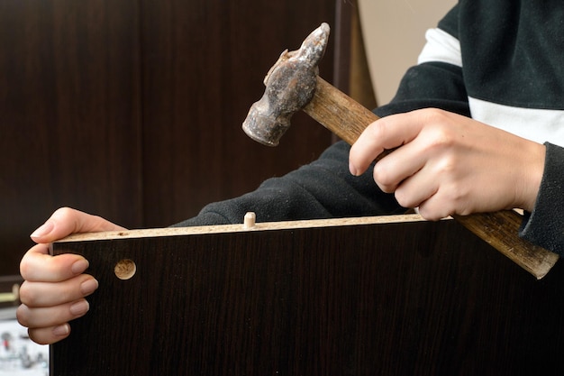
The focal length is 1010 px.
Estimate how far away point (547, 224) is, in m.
0.693
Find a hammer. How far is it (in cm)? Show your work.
Location: (350, 123)
Edge pixels: (269, 72), (550, 267)
Span in the image = sqrt((550 - 269)^2 + (267 - 72)^2) = 342 px
True span ≈ 24.6 cm
Depth = focal length * true span / span in the image = 1010 * 24.6 / 342 = 72.6 cm
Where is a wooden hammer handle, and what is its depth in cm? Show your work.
Location: (478, 223)
Edge pixels: (314, 95), (549, 270)
Span in the image = sqrt((549 - 314)^2 + (270 - 95)^2) = 293 px
True span ≈ 20.9 cm
Depth = focal length * true span / span in the image = 1010 * 20.9 / 293 = 72.0 cm
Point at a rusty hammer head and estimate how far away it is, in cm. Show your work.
Location: (286, 89)
Edge pixels: (256, 140), (326, 23)
Span in the image = sqrt((326 - 256)^2 + (140 - 23)^2) = 136 px
True span ≈ 9.8 cm
Depth = focal length * true span / span in the image = 1010 * 9.8 / 136 = 72.8 cm
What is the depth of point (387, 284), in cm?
75.6
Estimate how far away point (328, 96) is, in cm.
73.4
